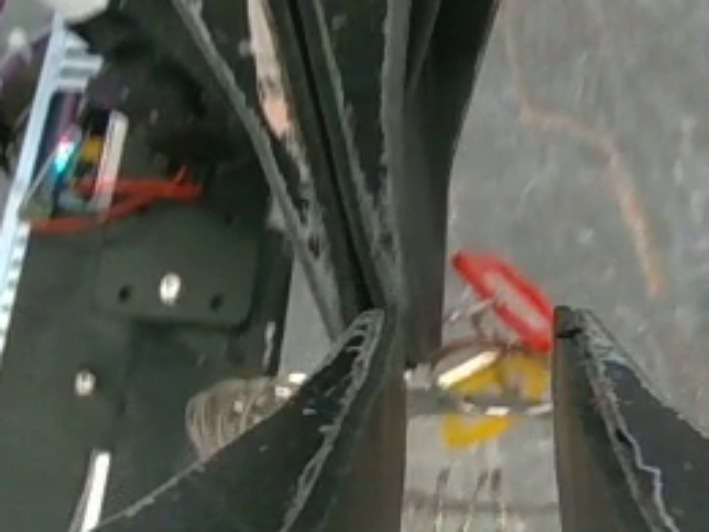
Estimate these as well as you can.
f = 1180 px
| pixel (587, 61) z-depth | 22.5 inches. |
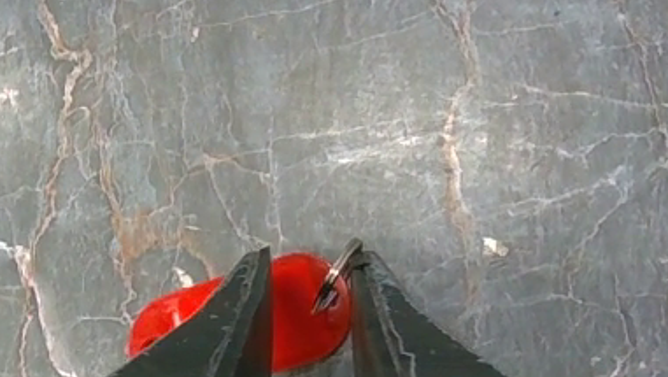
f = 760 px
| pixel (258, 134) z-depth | 6.5 inches. |
